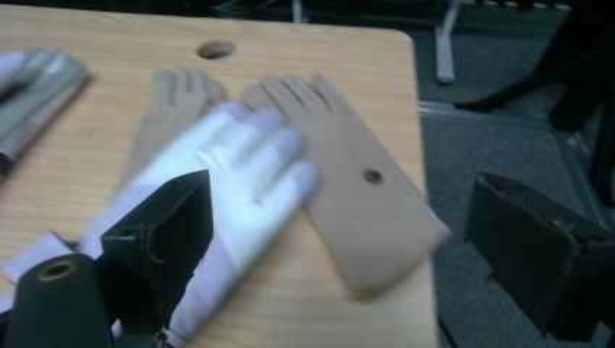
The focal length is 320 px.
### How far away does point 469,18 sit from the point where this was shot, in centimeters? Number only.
172.9

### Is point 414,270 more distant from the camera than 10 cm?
Yes

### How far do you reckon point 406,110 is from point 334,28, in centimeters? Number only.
19.4

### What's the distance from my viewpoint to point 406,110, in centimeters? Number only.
32.4

